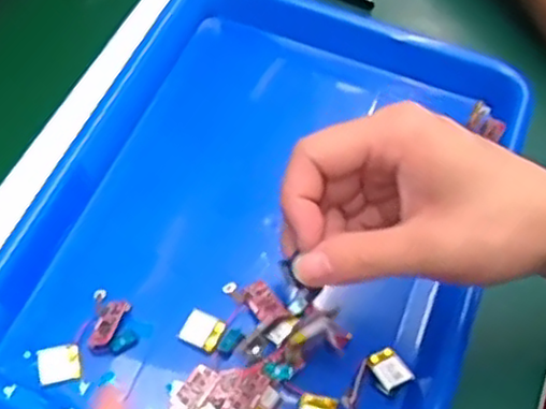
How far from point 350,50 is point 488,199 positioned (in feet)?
0.813

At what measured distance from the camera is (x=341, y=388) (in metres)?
0.396

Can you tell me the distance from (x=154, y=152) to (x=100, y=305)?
0.114 metres

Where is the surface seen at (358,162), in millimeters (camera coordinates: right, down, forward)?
(35, -17, 308)

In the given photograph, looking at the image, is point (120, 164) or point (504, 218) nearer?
point (504, 218)

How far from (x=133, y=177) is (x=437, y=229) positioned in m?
0.227

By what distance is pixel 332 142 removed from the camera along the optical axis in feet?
1.010

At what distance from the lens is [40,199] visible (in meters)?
0.419

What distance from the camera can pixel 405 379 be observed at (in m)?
0.392

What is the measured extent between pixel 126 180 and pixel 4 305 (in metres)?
0.110

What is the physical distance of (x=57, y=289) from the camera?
414 mm

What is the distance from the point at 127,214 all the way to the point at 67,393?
4.74 inches

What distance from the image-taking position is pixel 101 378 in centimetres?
38.3

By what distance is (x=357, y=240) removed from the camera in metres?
0.303

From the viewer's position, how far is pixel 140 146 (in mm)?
467

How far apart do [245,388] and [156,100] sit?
20.2 centimetres

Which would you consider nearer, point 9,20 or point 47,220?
point 47,220

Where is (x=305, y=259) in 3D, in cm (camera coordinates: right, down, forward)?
(1.4, 2.3, 31.0)

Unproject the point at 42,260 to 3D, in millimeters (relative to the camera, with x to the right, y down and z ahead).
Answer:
(-130, 31, 410)

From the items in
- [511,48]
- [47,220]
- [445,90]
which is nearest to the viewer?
[47,220]

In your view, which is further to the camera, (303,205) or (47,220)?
(47,220)

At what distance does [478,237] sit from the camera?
291 mm

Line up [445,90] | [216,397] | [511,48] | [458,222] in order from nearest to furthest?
[458,222], [216,397], [445,90], [511,48]
